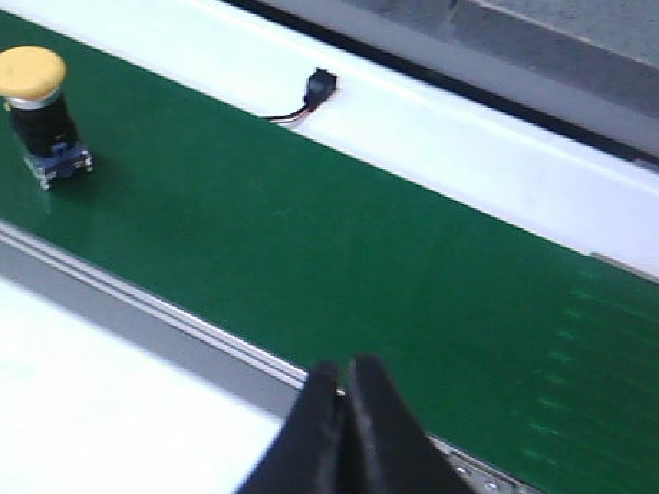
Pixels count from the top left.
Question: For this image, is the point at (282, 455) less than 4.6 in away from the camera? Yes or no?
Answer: yes

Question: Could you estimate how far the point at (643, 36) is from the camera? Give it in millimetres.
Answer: 513 mm

